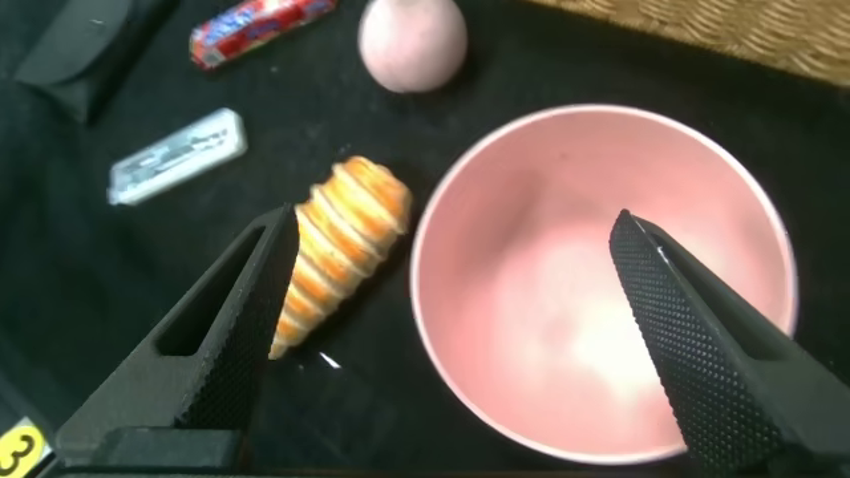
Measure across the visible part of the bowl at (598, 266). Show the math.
True size ≈ 14.9 cm
Edge pixels: (473, 409), (719, 146)
Apparent size = sqrt((719 - 473)^2 + (409 - 146)^2) = 360 px
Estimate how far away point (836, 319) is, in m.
0.20
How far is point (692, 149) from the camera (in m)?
0.18
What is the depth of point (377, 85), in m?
0.31
